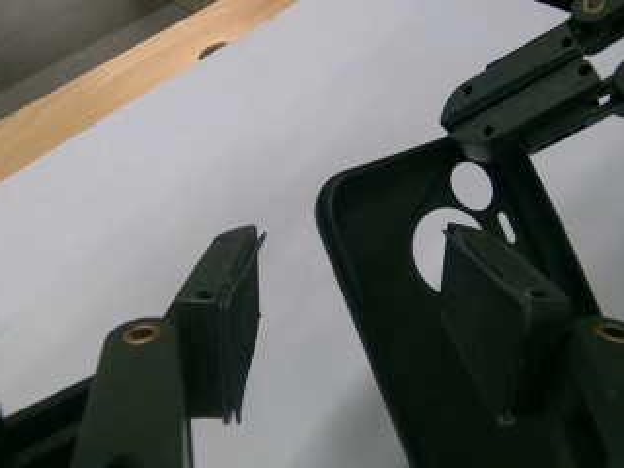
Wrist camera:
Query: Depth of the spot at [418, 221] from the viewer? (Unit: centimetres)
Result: 13.1 centimeters
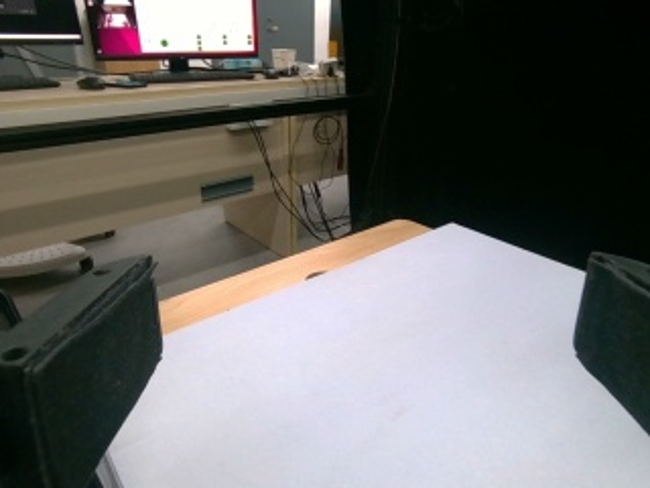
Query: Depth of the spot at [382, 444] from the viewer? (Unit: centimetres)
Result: 32.6 centimeters
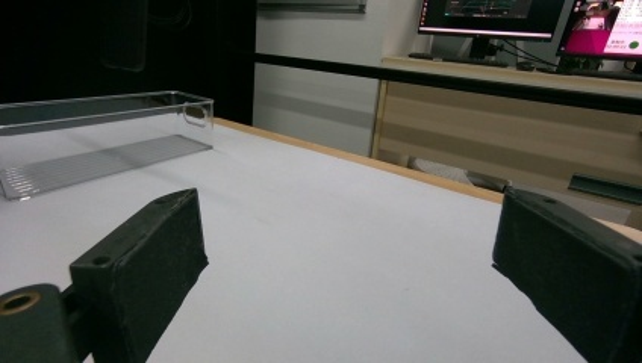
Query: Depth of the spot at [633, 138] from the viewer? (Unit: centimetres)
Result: 109.9 centimeters
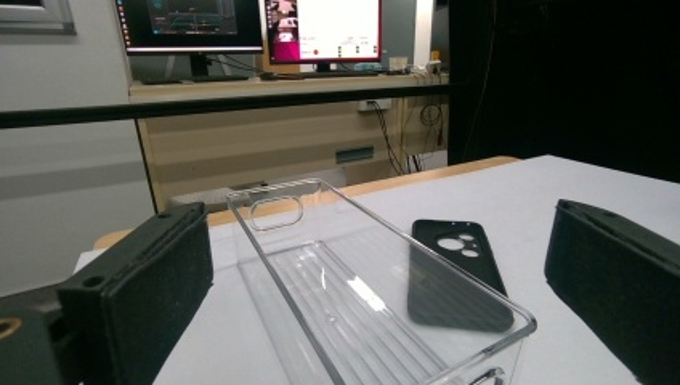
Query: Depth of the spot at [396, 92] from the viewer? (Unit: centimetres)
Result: 135.9 centimeters
